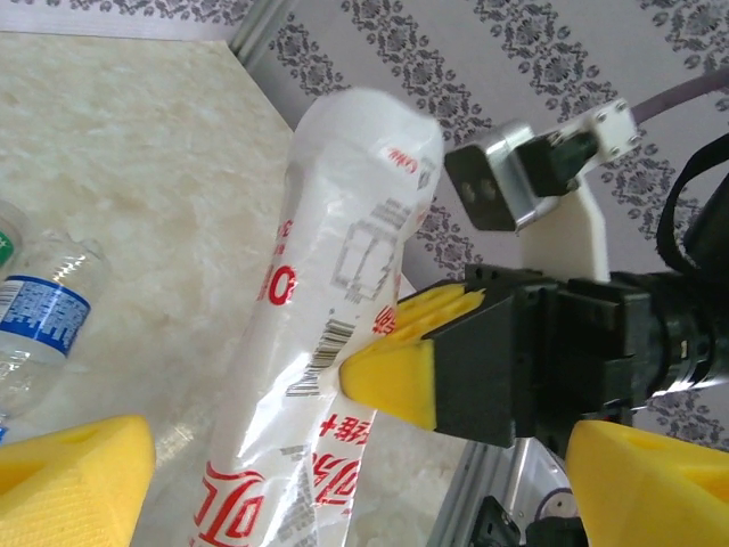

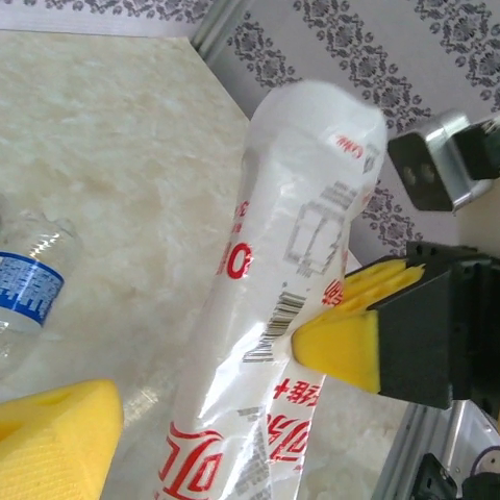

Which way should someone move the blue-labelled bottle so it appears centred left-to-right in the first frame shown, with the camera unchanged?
Right.
